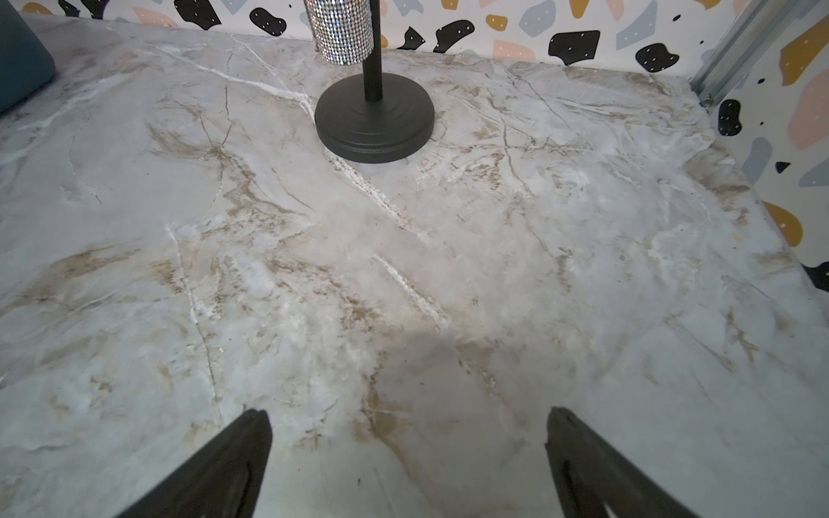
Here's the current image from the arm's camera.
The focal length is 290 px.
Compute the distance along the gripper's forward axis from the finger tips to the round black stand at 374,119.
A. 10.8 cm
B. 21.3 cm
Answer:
B.
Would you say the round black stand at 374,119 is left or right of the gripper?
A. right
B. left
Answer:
B.
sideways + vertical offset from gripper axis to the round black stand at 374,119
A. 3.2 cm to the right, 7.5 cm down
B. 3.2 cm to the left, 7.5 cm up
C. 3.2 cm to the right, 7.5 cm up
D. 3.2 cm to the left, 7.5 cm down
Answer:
B.
